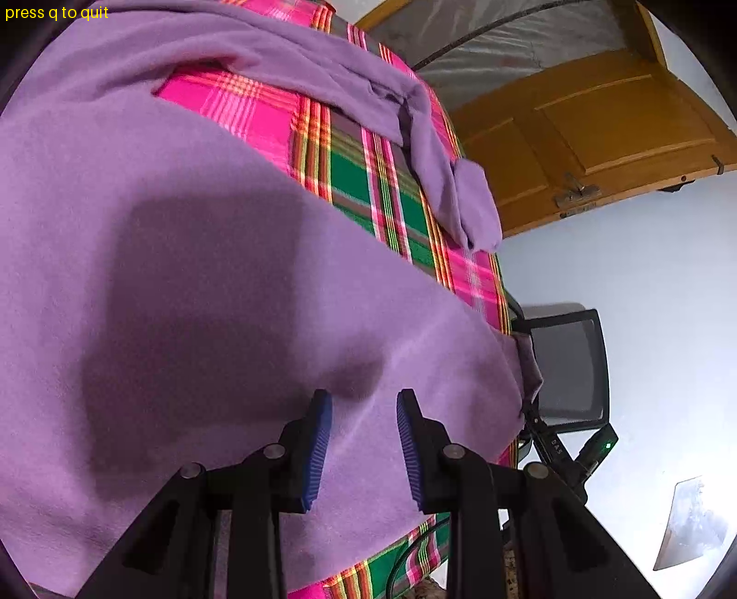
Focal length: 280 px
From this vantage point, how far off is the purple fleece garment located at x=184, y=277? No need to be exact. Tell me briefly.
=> I'd say 9 cm.
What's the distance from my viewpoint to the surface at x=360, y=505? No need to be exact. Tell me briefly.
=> Somewhere near 13 cm.
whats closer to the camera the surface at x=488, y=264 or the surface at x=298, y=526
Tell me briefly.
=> The surface at x=298, y=526 sits closer.
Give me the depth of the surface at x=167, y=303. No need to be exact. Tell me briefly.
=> The depth is 9 cm.
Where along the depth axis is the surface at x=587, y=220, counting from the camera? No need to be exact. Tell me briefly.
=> Looks like 84 cm.
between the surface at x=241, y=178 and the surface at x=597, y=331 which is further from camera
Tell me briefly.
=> The surface at x=597, y=331 is more distant.
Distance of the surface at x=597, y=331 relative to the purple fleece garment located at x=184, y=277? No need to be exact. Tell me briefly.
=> Roughly 111 cm.
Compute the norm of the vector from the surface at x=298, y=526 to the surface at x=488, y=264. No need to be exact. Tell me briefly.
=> My estimate is 35 cm.
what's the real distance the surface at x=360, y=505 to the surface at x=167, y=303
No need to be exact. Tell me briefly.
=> About 13 cm, straight-line.
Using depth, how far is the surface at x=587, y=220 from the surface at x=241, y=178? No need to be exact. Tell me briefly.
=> ~127 cm
